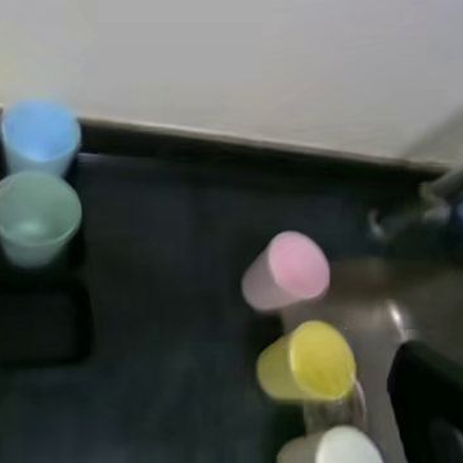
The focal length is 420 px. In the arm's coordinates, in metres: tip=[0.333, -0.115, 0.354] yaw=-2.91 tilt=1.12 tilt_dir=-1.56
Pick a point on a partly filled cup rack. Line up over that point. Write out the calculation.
Partly filled cup rack: at (26, 328)
Where the gripper would land: below the picture
Error right in the picture ≈ -0.031 m
Error up in the picture ≈ 0.122 m
Picture right, in the arm's axes = (cos(yaw), sin(yaw)) = (cos(-2.91), sin(-2.91)) = (-0.973, -0.230)
Picture up, in the arm's axes = (-sin(yaw), cos(yaw)) = (0.230, -0.973)
Move = error right × picture right + error up × picture up = -0.031 × (-0.973, -0.230) + 0.122 × (0.230, -0.973) = (0.058, -0.112) m
Target = tip + move = (0.333, -0.115) + (0.058, -0.112) = (0.391, -0.227) m
Length of the move = √(0.058² + (-0.112)²) = 0.126 m
Lined up before moving (within 0.02 m)? 0.126 ≥ 0.02, so no
